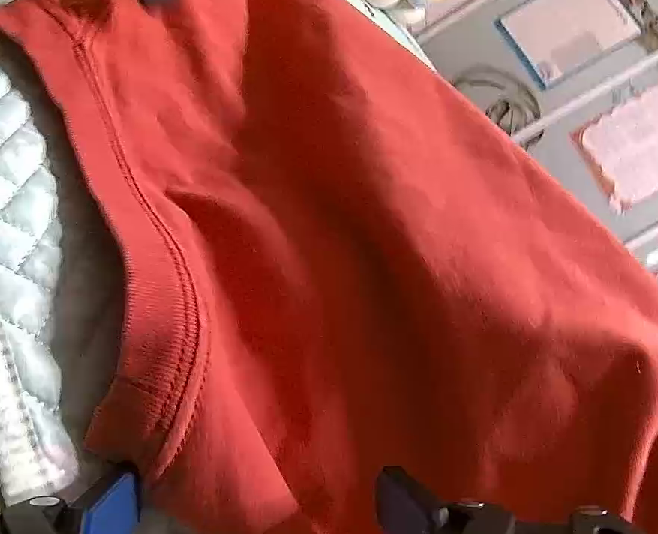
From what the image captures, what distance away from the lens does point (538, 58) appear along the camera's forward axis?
7.962 feet

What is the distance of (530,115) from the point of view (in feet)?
8.098

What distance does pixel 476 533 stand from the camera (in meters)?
0.077

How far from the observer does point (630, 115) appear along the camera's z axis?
88.92 inches

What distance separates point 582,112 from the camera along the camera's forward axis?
92.76 inches

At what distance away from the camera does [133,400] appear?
4.68 inches

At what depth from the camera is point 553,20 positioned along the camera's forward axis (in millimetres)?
2374

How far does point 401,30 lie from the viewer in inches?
62.78

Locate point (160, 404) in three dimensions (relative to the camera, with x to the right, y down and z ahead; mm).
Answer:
(-37, 30, 119)

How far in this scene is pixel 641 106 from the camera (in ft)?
7.314

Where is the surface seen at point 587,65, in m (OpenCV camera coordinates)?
(1.223, -0.970, 2.325)
